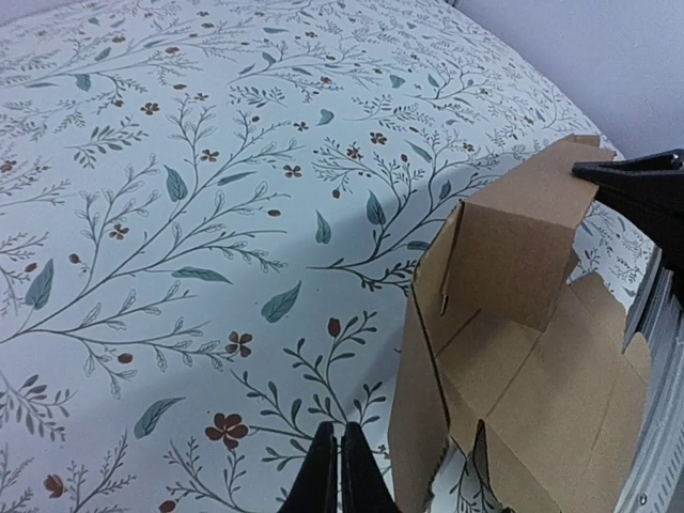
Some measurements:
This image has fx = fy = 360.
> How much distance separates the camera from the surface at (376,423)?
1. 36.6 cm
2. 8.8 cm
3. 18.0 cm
3.
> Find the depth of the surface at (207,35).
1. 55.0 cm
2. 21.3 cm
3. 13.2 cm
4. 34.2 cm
4.
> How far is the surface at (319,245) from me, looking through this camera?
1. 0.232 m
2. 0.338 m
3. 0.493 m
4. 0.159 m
1.
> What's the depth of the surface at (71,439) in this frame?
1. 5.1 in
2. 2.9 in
1.
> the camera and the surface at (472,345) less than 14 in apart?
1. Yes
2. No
1.
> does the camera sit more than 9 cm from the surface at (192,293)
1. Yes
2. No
1.
